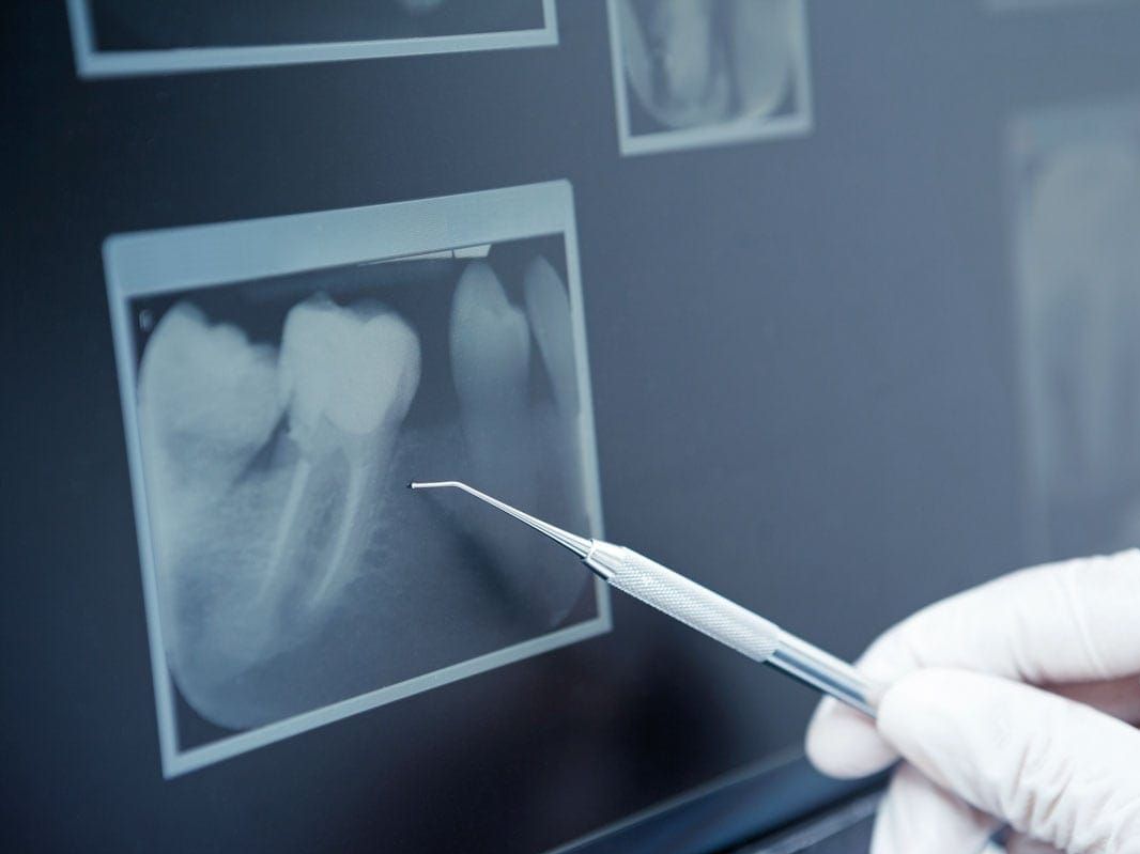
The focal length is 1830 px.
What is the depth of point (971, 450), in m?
0.398
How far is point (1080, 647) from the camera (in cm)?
36.2
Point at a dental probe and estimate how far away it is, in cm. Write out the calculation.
Location: (698, 608)
Edges: (417, 481), (872, 708)
Size in the image = √((872 - 417)² + (708 - 481)²) = 508 px
Real size ≈ 9.0 cm
Distance = focal length × real size / size in the image = 1830 × 9.0 / 508 = 32.4 cm
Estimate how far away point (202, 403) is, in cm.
29.2
